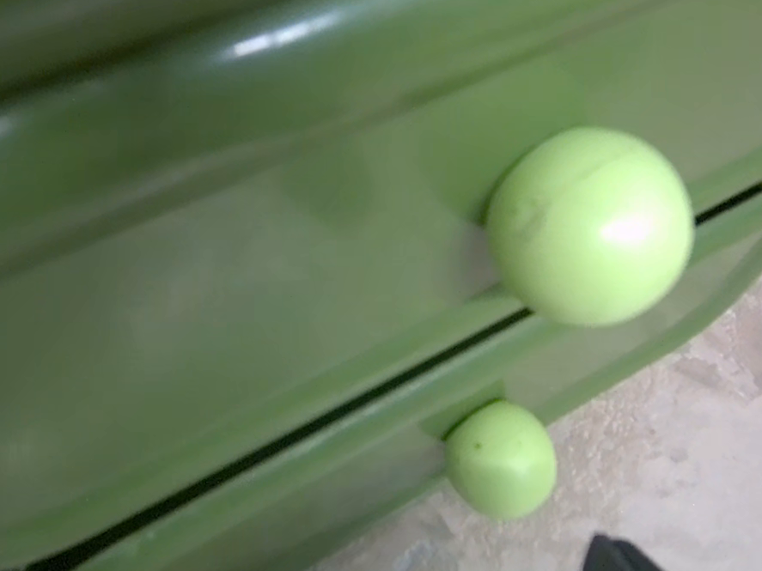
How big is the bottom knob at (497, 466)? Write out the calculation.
Physical size ≈ 2.3 cm
Endpoints: (465, 499), (541, 423)
Size in the image = √((541 - 465)² + (499 - 423)²) = 107 px
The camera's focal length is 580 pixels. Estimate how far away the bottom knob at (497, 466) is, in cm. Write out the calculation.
Depth = focal length · physical size / size in the image = 580 · 2.3 / 107 = 12.5 cm
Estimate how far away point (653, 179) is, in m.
0.07
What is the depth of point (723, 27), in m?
0.07
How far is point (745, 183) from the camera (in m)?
0.11
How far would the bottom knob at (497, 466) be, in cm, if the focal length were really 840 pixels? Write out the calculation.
Depth = focal length · physical size / size in the image = 840 · 2.3 / 107 = 18.1 cm
